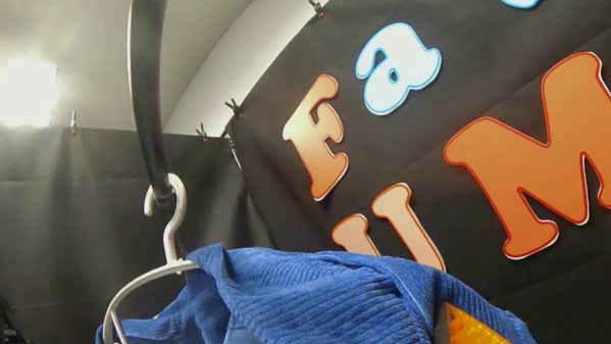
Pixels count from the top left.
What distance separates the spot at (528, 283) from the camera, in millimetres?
509 millimetres
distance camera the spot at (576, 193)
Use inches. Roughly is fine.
17 inches
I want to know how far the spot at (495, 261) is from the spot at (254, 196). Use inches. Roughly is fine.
32 inches
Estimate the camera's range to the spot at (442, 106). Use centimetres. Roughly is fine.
65 centimetres
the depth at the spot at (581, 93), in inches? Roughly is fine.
17 inches
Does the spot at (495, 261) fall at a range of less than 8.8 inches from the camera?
no
